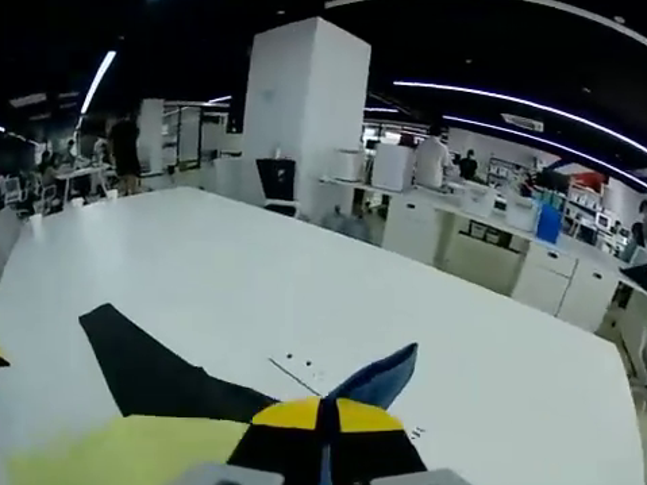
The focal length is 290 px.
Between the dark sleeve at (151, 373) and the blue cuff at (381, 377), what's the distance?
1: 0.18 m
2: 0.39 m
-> 2
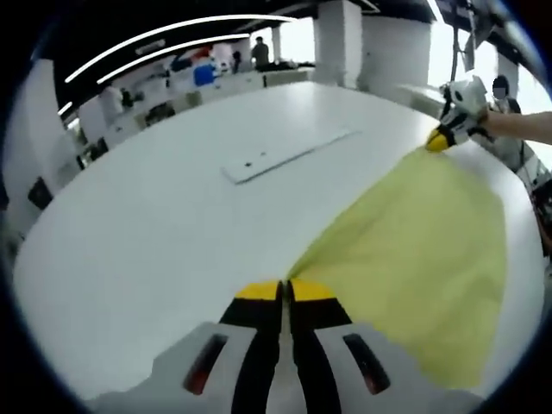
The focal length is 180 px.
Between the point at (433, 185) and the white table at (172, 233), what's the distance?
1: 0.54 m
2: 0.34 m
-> 2
